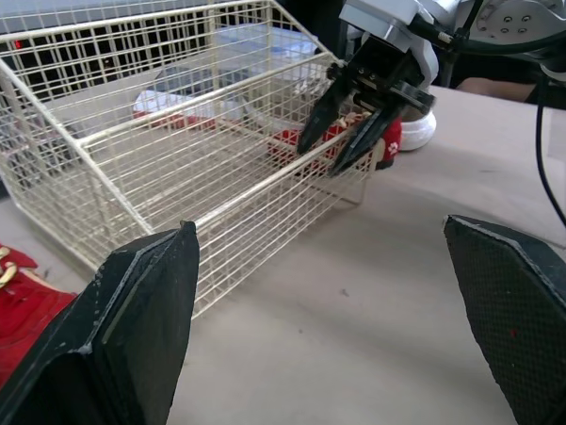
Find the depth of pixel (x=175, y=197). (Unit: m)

~0.372 meters

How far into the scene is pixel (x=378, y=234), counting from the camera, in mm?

~350 millimeters

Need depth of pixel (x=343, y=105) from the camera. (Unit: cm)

~32.8 centimeters

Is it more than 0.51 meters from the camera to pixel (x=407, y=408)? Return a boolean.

false

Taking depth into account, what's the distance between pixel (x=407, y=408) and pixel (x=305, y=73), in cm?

~29.5 centimeters

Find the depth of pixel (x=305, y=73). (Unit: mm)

~362 millimeters

